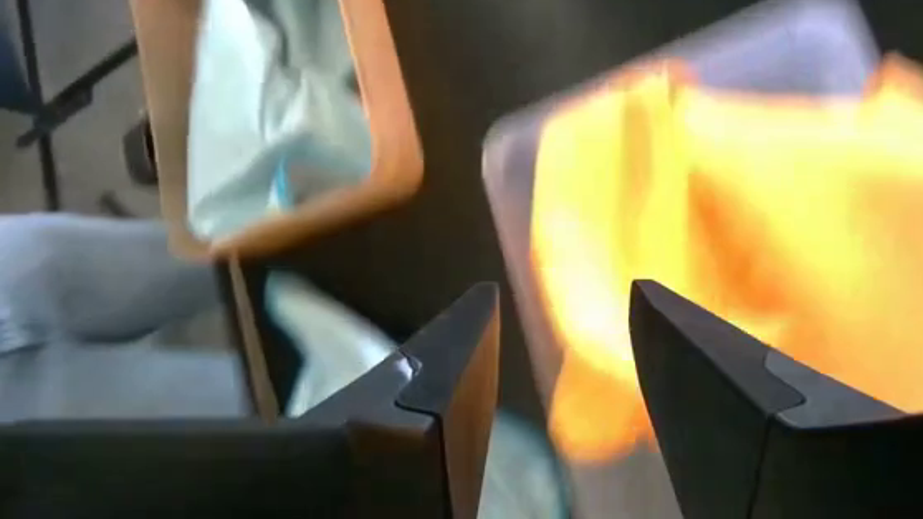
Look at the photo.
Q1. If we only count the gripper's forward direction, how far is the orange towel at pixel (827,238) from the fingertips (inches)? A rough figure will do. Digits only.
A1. 3

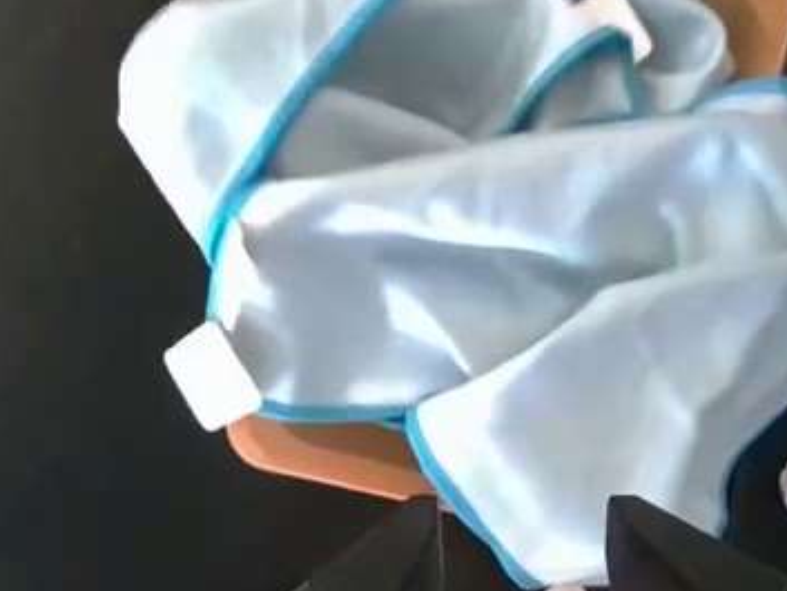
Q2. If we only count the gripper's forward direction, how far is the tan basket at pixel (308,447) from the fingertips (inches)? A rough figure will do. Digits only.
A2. 7

